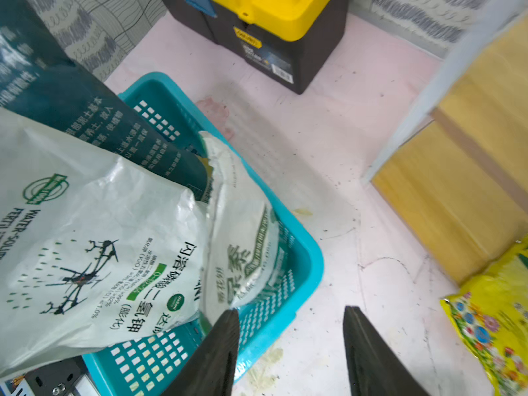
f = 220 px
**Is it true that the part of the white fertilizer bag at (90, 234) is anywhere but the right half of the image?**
yes

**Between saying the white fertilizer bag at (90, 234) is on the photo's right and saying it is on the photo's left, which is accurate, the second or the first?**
the second

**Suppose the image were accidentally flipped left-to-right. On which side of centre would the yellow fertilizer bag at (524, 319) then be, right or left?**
left

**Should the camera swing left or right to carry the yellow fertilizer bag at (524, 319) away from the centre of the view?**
left

